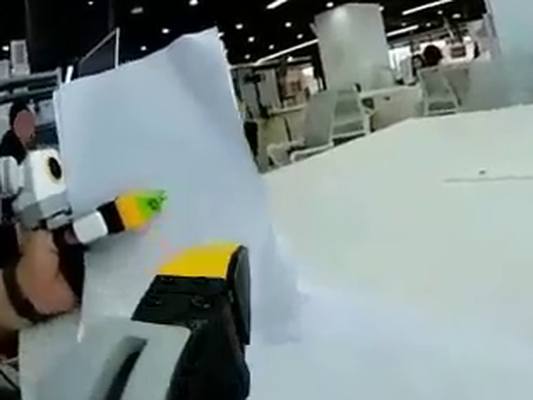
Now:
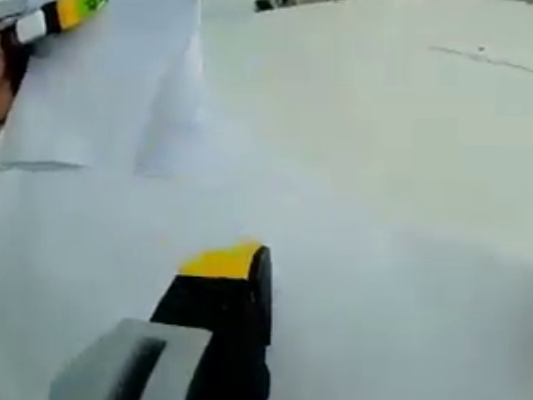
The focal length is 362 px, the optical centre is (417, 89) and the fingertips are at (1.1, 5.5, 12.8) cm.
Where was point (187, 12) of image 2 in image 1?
[252, 200]
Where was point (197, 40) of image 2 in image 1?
[272, 223]
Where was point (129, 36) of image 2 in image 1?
[199, 225]
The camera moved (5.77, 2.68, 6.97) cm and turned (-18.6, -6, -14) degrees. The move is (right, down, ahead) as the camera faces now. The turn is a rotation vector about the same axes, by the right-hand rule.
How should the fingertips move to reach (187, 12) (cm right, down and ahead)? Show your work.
Same point in image 1: (252, 200)
Lens distortion: too large to triangulate
Depth by eye ~ 23.4 cm
Right of the camera ~ -17.7 cm
Down from the camera ~ -5.9 cm
Offset = (right, down, depth) - fingertips = (-17.7, -5.9, 23.4) - (1.1, 5.5, 12.8) = (-18.8, -11.4, 10.6) cm
If I closed now, would that point be between the fingertips? no
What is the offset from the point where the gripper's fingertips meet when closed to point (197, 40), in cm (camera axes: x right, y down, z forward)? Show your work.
Same point in image 1: (272, 223)
Lens distortion: too large to triangulate
Depth by eye ~ 23.1 cm
Right of the camera ~ -16.3 cm
Down from the camera ~ -3.6 cm
Offset = (right, down, depth) - fingertips = (-16.3, -3.6, 23.1) - (1.1, 5.5, 12.8) = (-17.4, -9.1, 10.3) cm
If I closed now, would that point be between the fingertips? no
